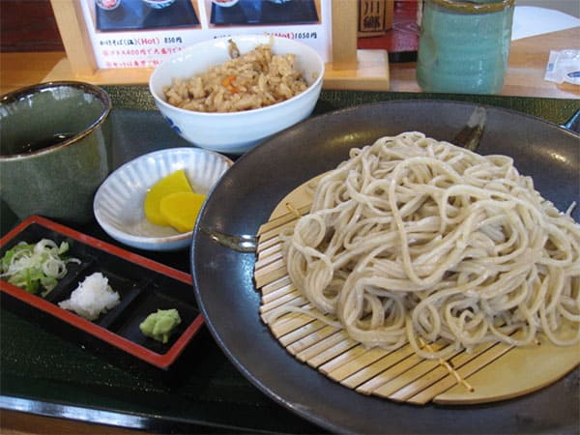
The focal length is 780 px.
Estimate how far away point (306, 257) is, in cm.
45.4
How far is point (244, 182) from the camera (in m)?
0.503
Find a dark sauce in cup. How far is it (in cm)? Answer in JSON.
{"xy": [42, 143], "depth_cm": 54.4}
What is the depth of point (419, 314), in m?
0.424
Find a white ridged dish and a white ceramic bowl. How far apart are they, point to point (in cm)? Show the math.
White ridged dish: pixel (134, 190), depth: about 53.7 cm
White ceramic bowl: pixel (236, 122), depth: about 52.9 cm
Difference across the image: about 8.4 cm
Depth difference = 53.7 - 52.9 = 0.8 cm
Total distance = sqrt(difference across the image^2 + depth difference^2) = sqrt(8.4^2 + 0.8^2) = 8.4 cm
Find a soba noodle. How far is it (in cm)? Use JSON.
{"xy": [435, 251], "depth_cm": 42.4}
